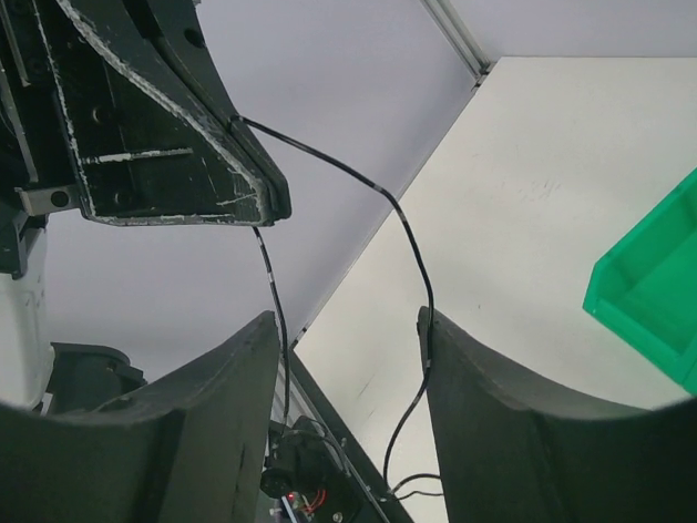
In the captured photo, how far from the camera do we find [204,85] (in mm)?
142

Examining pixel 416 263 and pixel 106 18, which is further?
pixel 416 263

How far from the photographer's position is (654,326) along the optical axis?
44.9cm

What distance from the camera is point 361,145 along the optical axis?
843mm

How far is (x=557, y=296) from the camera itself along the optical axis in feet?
1.77

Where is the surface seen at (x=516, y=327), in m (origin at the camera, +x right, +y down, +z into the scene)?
(0.219, 0.086, 0.559)

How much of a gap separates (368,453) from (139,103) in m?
0.59

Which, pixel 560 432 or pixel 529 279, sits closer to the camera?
pixel 560 432

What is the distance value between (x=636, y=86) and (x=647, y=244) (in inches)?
11.31

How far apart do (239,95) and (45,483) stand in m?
0.73

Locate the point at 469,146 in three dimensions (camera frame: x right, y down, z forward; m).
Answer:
(0.216, -0.205, 0.773)

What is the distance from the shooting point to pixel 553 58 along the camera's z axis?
2.392 feet

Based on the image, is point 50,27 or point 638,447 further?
point 50,27

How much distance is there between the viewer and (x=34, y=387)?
1.180 feet

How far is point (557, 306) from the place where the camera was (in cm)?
53.4

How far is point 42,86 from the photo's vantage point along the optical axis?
154 mm

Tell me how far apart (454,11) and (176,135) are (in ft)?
2.66
